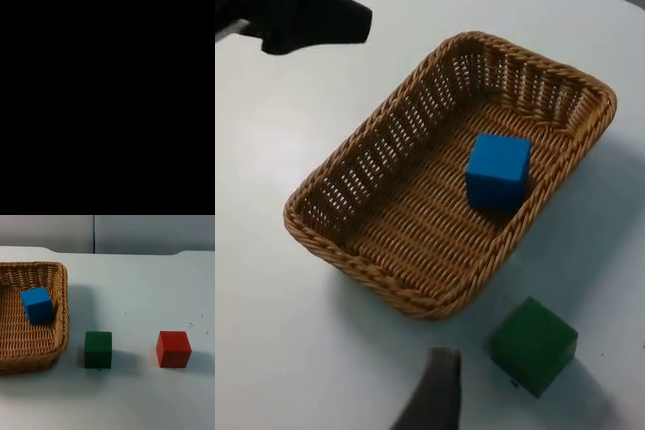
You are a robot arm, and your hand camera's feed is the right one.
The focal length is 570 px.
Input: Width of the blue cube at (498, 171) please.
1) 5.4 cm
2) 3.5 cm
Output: 1)
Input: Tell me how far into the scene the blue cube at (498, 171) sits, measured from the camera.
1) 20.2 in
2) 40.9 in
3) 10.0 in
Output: 1)
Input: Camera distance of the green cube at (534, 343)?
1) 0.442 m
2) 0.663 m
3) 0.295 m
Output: 1)
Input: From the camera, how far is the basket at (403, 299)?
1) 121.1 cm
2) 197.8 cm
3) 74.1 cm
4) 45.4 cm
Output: 4)
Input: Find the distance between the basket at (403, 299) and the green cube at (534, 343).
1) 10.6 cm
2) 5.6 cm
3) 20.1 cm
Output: 1)
